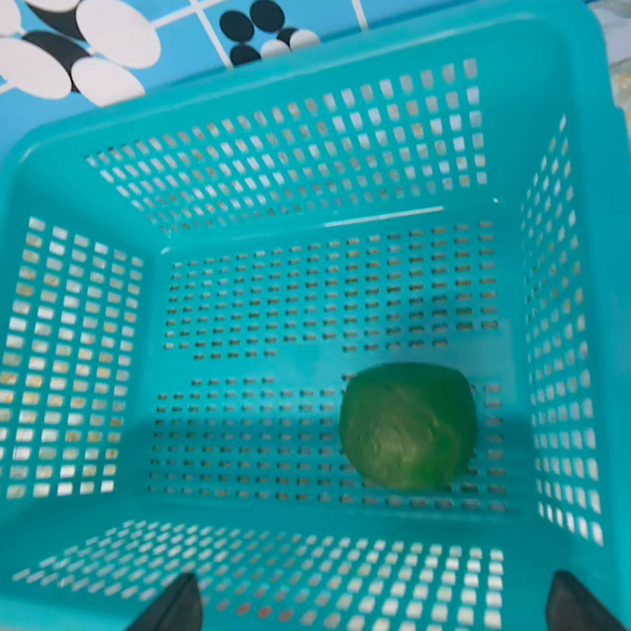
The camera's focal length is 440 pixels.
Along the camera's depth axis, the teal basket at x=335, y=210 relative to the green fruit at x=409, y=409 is farther.
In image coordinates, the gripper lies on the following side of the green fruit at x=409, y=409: left.
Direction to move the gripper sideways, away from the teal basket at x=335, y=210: right.
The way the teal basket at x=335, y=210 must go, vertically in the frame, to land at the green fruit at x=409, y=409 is down.
